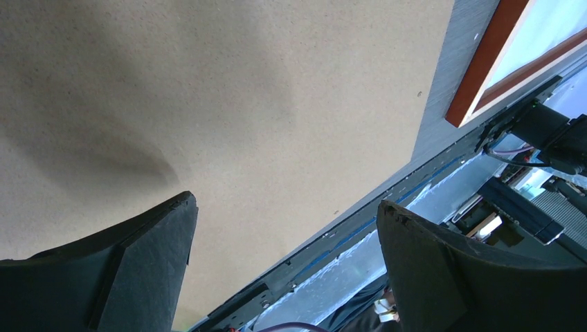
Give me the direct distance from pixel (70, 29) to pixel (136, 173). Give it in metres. 0.067 metres
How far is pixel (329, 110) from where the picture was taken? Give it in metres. 0.195 metres
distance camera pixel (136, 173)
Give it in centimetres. 14.1 centimetres
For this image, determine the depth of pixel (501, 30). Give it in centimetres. 24.7 centimetres
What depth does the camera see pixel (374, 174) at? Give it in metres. 0.316 metres
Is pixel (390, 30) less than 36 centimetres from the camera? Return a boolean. True
